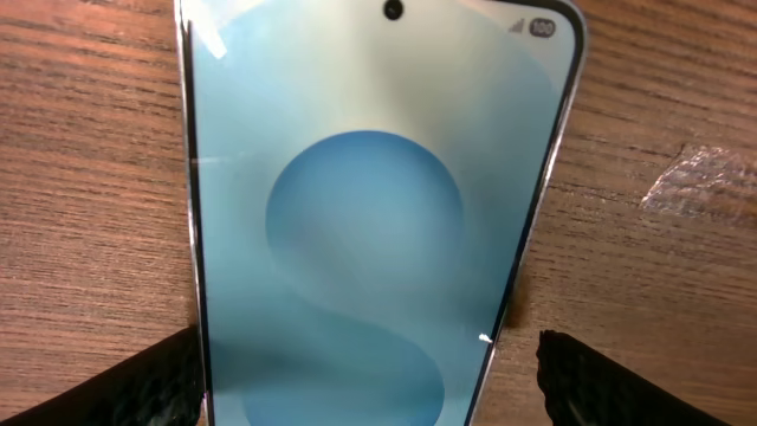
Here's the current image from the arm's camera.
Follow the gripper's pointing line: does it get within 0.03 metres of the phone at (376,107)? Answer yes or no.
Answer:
No.
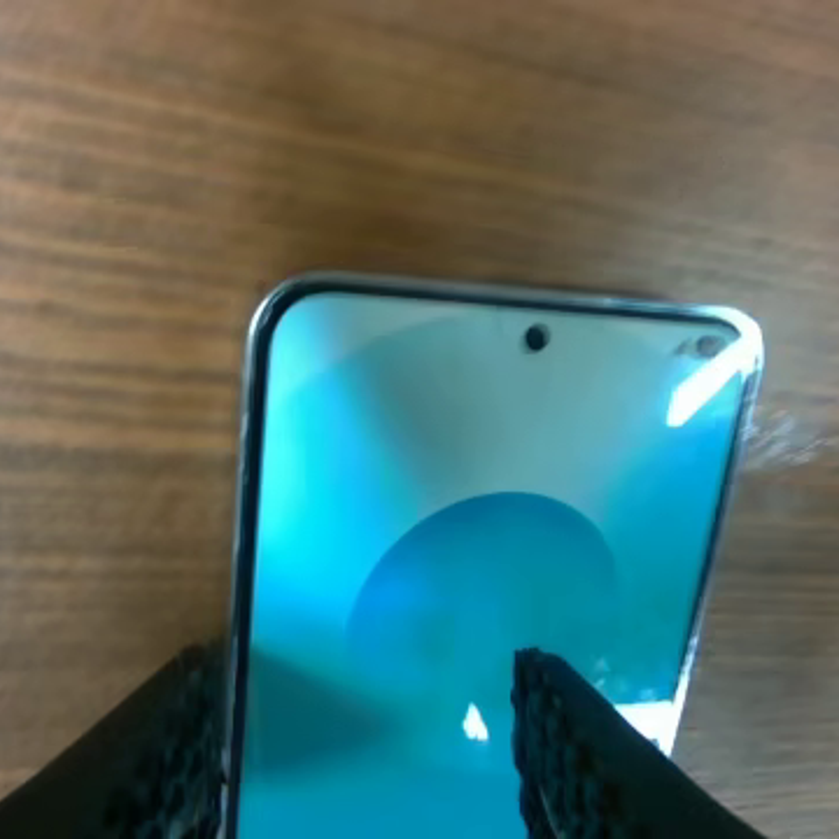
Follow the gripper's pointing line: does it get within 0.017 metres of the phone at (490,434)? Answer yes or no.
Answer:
No.
